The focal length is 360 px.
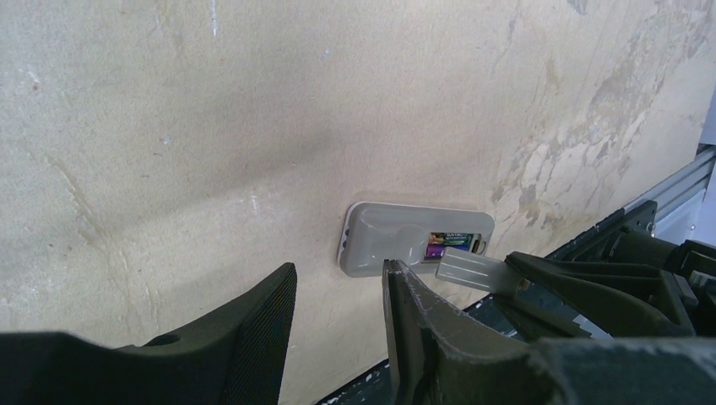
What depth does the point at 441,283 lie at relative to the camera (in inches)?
12.13

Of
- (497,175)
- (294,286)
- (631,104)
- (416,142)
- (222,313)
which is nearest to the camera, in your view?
(222,313)

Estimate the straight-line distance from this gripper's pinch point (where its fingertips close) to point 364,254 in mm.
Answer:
79

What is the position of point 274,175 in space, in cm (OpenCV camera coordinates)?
(-4.9, -1.6, 19.9)

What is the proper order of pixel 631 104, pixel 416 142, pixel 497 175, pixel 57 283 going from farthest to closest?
pixel 631 104 → pixel 497 175 → pixel 416 142 → pixel 57 283

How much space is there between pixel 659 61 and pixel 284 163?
1.433ft

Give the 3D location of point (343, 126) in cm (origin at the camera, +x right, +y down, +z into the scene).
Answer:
(-1.2, -4.6, 21.2)

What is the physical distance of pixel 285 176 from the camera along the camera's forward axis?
0.202m

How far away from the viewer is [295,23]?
180 mm

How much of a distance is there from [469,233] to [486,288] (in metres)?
0.049

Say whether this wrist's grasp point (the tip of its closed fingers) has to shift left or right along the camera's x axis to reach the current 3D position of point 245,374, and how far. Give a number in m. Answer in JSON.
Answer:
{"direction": "left", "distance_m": 0.019}

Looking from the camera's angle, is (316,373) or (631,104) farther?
(631,104)

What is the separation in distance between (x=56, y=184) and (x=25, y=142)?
19 millimetres

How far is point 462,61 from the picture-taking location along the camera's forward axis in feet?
0.801

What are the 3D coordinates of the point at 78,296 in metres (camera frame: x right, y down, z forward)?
(-0.132, 0.042, 0.166)

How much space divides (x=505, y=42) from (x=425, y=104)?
0.272 feet

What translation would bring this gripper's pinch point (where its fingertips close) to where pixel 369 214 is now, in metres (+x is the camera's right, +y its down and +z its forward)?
(0.011, -0.019, 0.076)

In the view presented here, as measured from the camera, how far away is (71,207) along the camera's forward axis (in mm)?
154

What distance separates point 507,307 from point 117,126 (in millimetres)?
230

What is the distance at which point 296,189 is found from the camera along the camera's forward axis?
0.683 feet

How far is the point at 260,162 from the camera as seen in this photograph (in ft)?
0.630

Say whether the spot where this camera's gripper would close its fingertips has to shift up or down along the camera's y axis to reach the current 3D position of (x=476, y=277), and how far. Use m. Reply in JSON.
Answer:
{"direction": "down", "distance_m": 0.022}

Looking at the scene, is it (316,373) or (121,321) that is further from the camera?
(316,373)

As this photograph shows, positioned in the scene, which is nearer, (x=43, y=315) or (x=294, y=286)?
(x=294, y=286)

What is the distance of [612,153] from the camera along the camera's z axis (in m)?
0.400

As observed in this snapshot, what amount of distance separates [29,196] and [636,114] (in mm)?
520

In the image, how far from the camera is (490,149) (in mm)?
288
